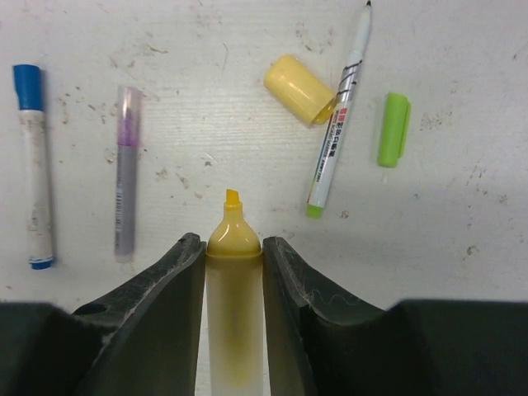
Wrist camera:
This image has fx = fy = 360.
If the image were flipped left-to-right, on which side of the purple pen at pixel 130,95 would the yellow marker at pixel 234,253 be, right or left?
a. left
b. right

a

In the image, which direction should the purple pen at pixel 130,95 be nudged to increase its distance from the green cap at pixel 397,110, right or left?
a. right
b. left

b

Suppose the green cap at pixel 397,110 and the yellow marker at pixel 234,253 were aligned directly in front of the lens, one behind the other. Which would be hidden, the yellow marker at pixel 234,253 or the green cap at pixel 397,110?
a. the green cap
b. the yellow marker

a

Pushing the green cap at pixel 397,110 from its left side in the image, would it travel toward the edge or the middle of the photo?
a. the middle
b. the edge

b

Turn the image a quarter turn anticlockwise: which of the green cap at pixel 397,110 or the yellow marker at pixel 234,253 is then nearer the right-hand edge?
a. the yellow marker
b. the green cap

a

